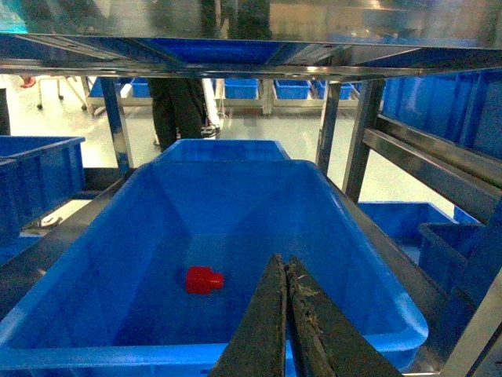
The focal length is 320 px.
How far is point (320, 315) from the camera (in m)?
0.07
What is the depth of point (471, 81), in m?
0.63
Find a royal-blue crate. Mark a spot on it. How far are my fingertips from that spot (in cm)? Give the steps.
Where the fingertips would meet: pixel (283, 268), depth ≈ 10.1 cm
Royal-blue crate: pixel (189, 149), depth ≈ 103.8 cm
Ahead = object depth - fingertip depth = 103.8 - 10.1 = 93.7 cm
Right of the fingertips ≈ -22.3 cm
Down from the fingertips ≈ -17.8 cm
Total distance = √(ahead² + right² + down²) = √(93.7² + (-22.3)² + (-17.8)²) = 97.9 cm
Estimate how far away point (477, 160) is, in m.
0.55
